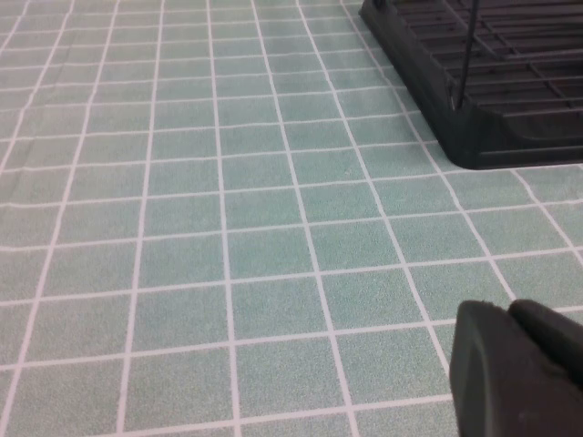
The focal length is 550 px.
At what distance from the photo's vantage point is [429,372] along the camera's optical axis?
0.834ft

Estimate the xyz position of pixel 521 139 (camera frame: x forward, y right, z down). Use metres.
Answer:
(0.371, 0.157, -0.057)

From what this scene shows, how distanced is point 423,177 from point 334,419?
18.4 centimetres

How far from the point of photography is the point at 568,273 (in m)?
0.30

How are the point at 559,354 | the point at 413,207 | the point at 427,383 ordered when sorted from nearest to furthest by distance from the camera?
1. the point at 559,354
2. the point at 427,383
3. the point at 413,207

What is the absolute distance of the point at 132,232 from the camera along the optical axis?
33.7cm

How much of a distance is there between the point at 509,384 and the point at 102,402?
21.5 centimetres

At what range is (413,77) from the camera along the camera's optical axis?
0.44 metres

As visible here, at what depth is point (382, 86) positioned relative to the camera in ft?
1.51

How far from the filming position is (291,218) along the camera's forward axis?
34.2 cm

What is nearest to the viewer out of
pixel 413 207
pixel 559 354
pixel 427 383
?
pixel 559 354

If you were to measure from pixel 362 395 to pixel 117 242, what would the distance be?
17.1 centimetres

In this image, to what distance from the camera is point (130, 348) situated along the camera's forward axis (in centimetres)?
27.3

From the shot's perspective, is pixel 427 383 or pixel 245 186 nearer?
pixel 427 383

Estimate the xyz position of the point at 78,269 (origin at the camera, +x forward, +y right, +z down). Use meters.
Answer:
(0.315, -0.117, 0.025)

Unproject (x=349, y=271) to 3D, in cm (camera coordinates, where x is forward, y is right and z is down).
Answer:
(30.6, 3.5, 2.6)

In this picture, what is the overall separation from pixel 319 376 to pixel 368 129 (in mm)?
216

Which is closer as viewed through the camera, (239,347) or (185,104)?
(239,347)

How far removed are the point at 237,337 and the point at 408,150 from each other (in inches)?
7.57

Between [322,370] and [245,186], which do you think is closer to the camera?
[322,370]

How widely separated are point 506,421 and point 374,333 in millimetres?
210

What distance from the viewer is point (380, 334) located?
10.72 inches

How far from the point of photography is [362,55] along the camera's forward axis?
508mm
